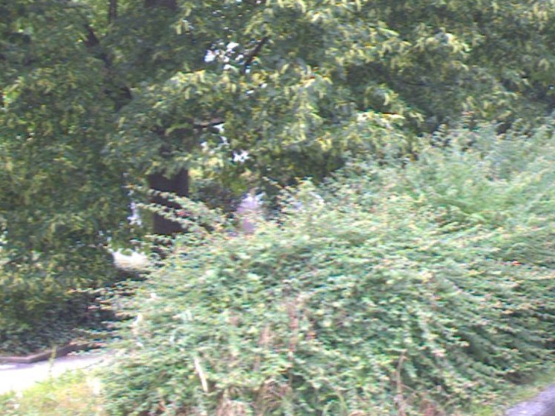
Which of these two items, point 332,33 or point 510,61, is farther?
point 510,61

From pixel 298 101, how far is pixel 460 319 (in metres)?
2.67

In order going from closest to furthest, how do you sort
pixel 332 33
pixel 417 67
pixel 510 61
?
pixel 332 33 → pixel 417 67 → pixel 510 61

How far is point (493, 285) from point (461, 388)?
0.72m

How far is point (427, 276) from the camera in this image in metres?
11.9

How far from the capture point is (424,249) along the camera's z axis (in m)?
12.3

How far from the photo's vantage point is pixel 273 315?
11.8 meters

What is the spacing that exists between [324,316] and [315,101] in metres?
2.53

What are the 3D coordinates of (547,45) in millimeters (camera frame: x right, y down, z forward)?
(1718, -1024, 16205)

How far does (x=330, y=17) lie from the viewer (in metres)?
14.2

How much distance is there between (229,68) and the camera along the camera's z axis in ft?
48.2

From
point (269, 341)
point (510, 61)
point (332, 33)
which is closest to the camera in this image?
point (269, 341)

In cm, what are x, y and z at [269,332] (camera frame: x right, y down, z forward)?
(-4, 57, 1177)

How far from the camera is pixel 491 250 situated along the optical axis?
12.6 m

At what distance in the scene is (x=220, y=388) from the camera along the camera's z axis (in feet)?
37.8

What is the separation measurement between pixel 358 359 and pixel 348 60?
10.3ft

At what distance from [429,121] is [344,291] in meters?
4.14

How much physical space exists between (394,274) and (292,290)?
0.48 m

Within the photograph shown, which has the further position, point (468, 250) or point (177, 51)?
point (177, 51)

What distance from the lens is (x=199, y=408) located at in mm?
11616

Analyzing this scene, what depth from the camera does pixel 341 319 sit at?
11.8m

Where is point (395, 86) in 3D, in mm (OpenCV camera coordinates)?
(718, -730, 15481)

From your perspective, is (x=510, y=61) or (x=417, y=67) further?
(x=510, y=61)
